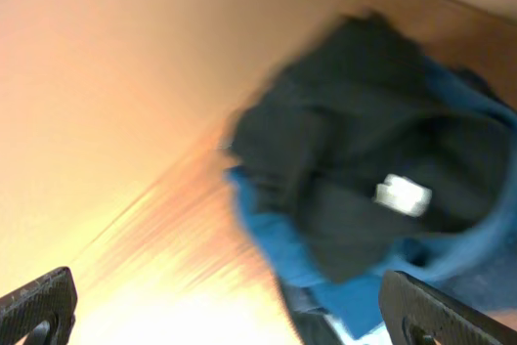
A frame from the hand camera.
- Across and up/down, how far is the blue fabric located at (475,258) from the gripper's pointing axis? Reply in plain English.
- To center the blue fabric located at (475,258) on the tool axis, the gripper moves 7.2 inches to the right and 3.6 inches down.
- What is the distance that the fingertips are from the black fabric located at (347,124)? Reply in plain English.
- The black fabric located at (347,124) is located 9.1 inches from the end effector's fingertips.
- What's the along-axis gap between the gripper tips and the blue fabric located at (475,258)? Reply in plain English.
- Along the tool axis, the blue fabric located at (475,258) sits beyond the tool tip by 4.7 inches.
